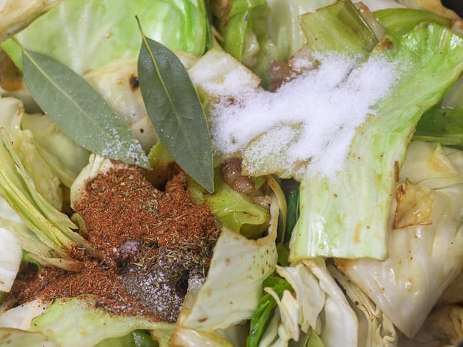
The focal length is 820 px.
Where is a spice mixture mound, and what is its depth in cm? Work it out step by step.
Pixel: (132, 246)
Endpoints: (15, 302), (208, 208)
Span in the image = sqrt((208 - 15)^2 + (302 - 208)^2) = 215 px
Actual span: about 8.7 cm
Distance from the camera = focal length * actual span / span in the image = 820 * 8.7 / 215 = 33.2 cm
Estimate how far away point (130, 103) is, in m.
0.373
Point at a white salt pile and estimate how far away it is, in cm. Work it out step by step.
Pixel: (299, 115)
Endpoints: (213, 139), (396, 78)
Span in the image = sqrt((396 - 213)^2 + (139 - 78)^2) = 193 px
Actual span: about 8.2 cm
Distance from the camera = focal length * actual span / span in the image = 820 * 8.2 / 193 = 34.8 cm
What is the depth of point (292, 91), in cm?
35.9
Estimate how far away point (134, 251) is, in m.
0.329
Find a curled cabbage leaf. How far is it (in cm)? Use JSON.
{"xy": [226, 304], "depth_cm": 31.2}
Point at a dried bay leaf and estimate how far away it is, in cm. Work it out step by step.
Pixel: (176, 111)
Endpoints: (142, 34), (208, 191)
Span in the image = sqrt((208 - 142)^2 + (191 - 34)^2) = 170 px
Actual span: about 7.3 cm
Distance from the camera = focal length * actual span / span in the image = 820 * 7.3 / 170 = 35.2 cm
